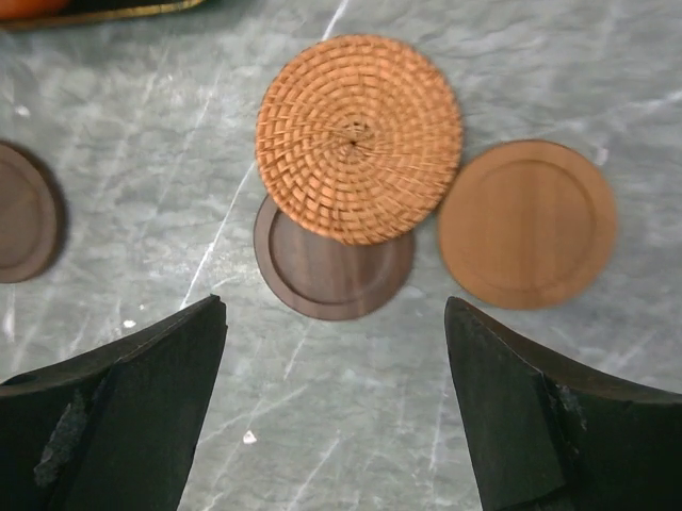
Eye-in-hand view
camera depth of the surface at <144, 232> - 10 inches.
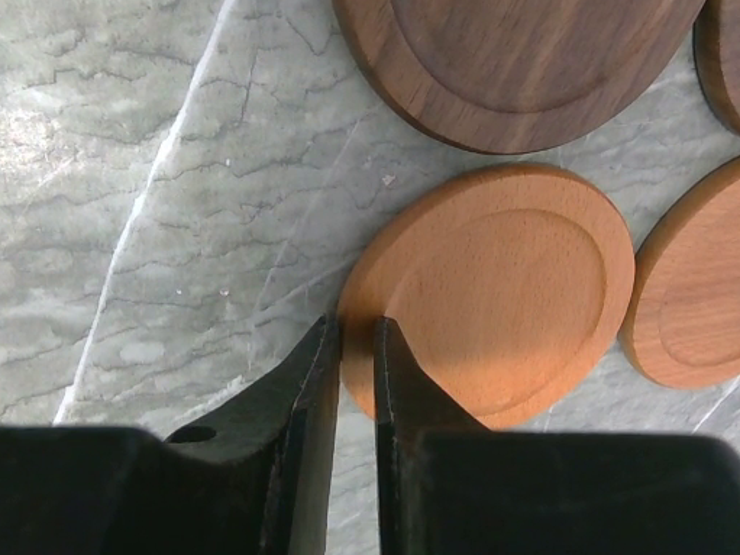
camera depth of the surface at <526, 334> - 7 inches.
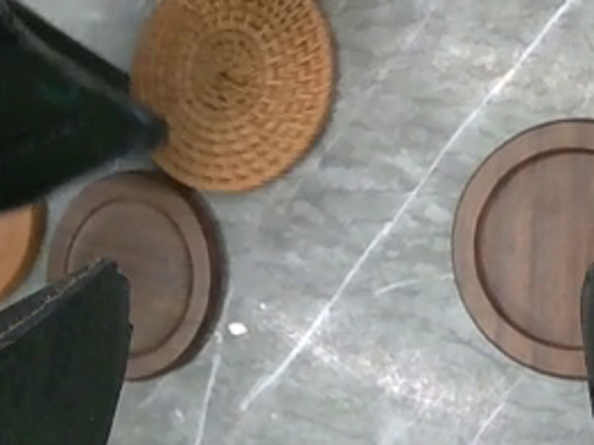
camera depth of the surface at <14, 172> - 13 inches.
